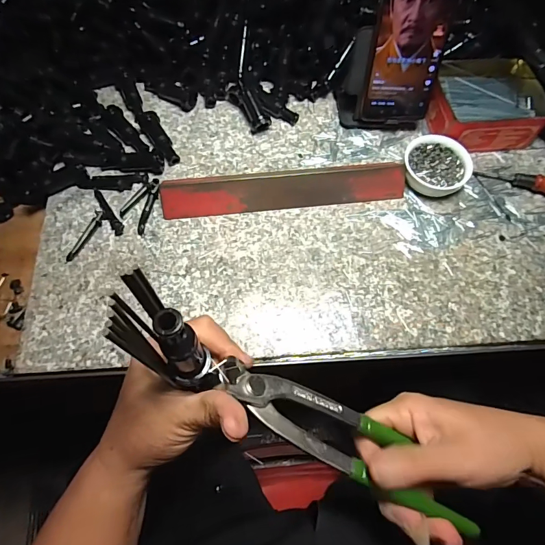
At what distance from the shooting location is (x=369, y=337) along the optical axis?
0.365 meters

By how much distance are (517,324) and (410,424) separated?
0.193 metres

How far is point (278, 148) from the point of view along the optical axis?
456 mm

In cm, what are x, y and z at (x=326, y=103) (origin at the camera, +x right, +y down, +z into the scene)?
(6.8, -21.5, 49.2)

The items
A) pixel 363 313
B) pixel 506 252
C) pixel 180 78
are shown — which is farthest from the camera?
pixel 180 78

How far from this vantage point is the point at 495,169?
460 millimetres

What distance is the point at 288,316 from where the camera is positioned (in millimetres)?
371

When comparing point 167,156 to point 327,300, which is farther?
point 167,156

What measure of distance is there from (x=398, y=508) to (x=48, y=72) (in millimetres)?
544

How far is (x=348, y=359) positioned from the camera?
0.360 metres

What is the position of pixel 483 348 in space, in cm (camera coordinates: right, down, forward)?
(20.1, 7.2, 37.4)

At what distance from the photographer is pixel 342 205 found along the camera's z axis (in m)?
0.427

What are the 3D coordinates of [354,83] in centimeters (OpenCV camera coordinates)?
(9.3, -21.5, 44.1)

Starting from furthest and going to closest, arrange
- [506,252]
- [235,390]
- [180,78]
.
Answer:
[180,78] > [506,252] > [235,390]

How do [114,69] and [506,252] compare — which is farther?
[114,69]

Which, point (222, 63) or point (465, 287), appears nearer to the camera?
point (465, 287)

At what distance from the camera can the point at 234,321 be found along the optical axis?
36.7 cm

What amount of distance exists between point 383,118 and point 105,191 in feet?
1.072

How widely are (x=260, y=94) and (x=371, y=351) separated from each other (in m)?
0.324

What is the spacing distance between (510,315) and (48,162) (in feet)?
1.658

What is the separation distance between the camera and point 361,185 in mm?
421

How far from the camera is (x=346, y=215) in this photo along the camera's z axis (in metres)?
0.421

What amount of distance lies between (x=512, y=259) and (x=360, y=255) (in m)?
0.162
